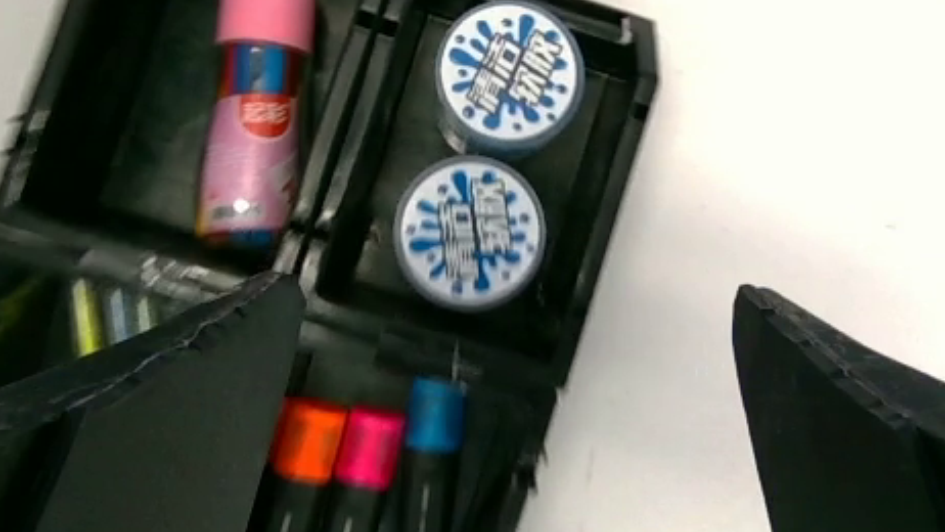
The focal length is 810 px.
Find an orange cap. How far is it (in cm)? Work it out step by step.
Pixel: (309, 430)
Edge pixels: (297, 479), (317, 402)
Span in pixels = sqrt((317 - 297)^2 + (479 - 402)^2) = 80 px
Actual span: about 3.7 cm
Distance from the camera = focal length * actual span / span in pixels = 810 * 3.7 / 80 = 37.5 cm
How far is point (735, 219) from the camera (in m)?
0.432
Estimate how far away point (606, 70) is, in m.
0.421
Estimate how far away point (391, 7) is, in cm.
33.4
